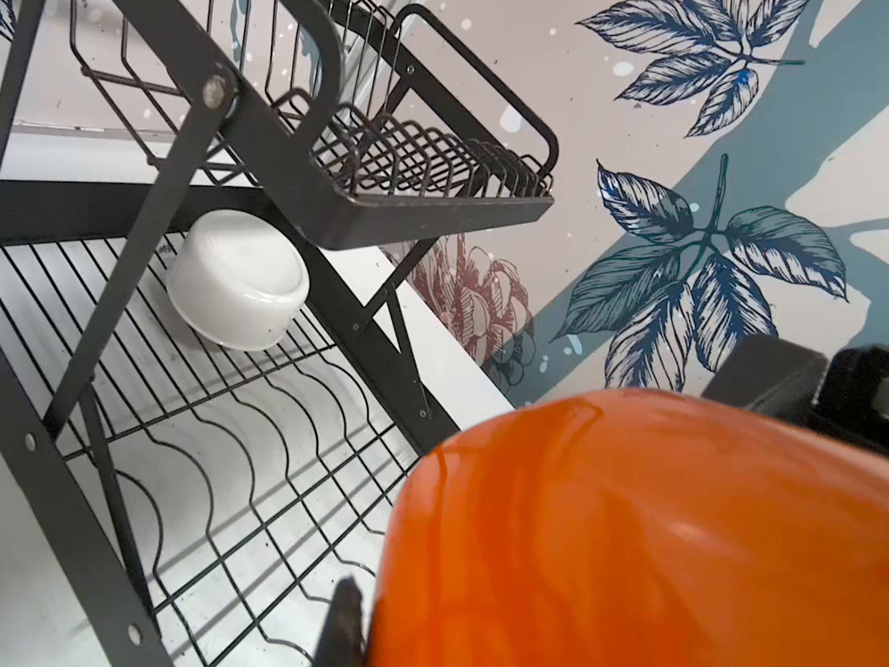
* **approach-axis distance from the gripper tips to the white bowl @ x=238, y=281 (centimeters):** 28.1
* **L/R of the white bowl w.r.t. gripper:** left
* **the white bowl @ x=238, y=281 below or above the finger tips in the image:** above
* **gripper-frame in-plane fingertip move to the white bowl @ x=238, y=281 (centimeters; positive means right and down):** -9.3, 6.0
